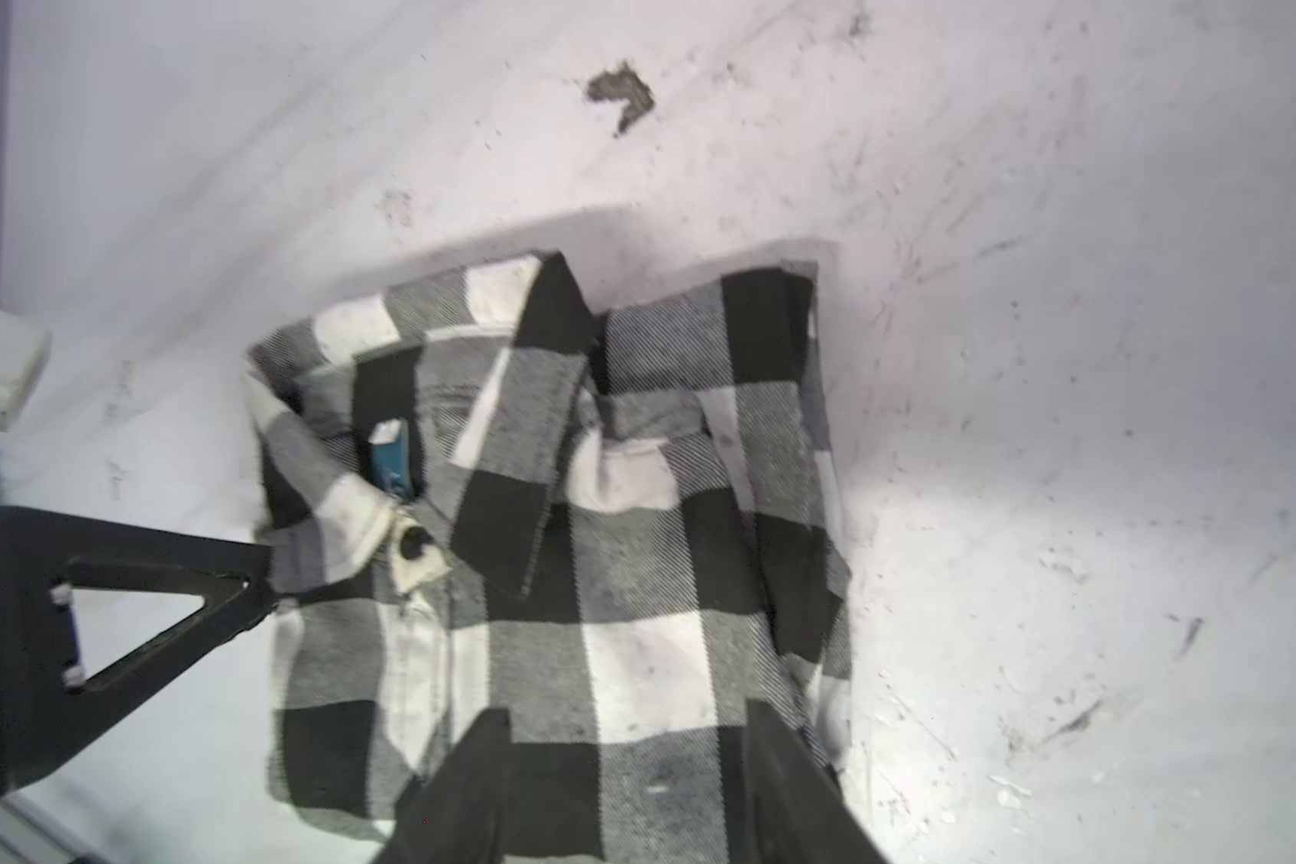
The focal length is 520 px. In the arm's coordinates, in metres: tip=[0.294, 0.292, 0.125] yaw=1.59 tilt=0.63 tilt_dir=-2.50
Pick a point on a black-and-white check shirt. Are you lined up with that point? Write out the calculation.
Black-and-white check shirt: pixel (623, 593)
Where the gripper would land, going straight down: (698, 632)
Gap right in the picture ~ -0.023 m
Gap up in the picture ~ 0.008 m
Picture right, in the arm's axes = (cos(yaw), sin(yaw)) = (cos(1.59), sin(1.59)) = (-0.019, 1.000)
Picture up, in the arm's axes = (-sin(yaw), cos(yaw)) = (-1.000, -0.019)
Move = gap right * picture right + gap up * picture up = -0.023 * (-0.019, 1.000) + 0.008 * (-1.000, -0.019) = (-0.008, -0.023) m
New position = tip + move = (0.294, 0.292) + (-0.008, -0.023) = (0.286, 0.269) m
Length of the move = sqrt((-0.008)**2 + (-0.023)**2) = 0.024 m
Lined up (within 0.02 m)? 0.024 >= 0.02, so no
